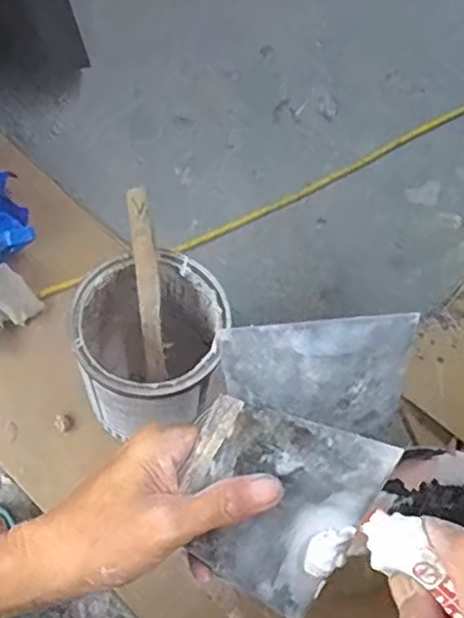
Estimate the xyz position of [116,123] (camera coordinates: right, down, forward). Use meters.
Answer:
(-0.179, -0.285, 1.040)

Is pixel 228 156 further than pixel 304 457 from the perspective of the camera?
Yes

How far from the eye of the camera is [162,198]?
0.971 meters

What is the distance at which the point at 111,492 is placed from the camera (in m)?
0.292

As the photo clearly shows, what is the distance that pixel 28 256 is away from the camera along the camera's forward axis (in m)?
0.874

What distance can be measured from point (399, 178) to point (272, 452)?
0.784 metres

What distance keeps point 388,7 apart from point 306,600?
1.079m

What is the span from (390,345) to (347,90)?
825 millimetres

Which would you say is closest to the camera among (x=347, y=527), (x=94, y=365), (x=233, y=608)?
(x=347, y=527)

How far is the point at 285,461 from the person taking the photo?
32.2cm

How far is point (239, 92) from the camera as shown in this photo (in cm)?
108.1

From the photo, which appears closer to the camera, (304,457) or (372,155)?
(304,457)

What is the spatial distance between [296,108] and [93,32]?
350 millimetres

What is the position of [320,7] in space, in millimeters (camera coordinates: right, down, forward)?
(147, -505, 1175)

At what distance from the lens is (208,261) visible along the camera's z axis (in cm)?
91.1

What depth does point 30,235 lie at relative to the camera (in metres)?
0.872

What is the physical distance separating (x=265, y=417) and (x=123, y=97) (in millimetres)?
860

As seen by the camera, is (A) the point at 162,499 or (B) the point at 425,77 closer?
(A) the point at 162,499

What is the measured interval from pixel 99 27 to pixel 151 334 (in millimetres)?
636

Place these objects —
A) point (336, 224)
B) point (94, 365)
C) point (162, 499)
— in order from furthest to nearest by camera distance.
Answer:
point (336, 224)
point (94, 365)
point (162, 499)

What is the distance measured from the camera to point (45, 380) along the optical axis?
0.793m

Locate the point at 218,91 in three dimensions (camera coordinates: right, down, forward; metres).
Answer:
(-0.023, -0.342, 1.081)

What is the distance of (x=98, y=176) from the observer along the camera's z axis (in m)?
0.982
